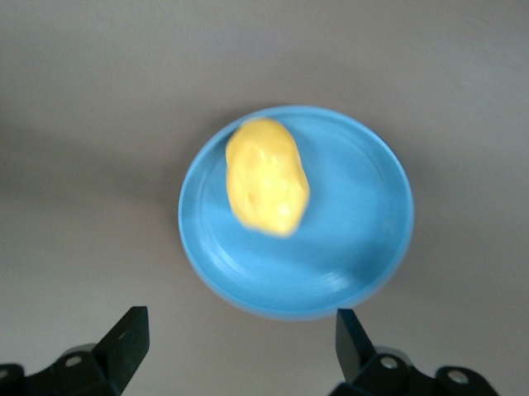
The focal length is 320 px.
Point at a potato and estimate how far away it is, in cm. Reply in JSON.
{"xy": [266, 175], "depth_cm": 22.2}
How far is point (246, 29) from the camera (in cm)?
23.7
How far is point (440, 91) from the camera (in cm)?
24.7
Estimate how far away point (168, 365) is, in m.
0.357
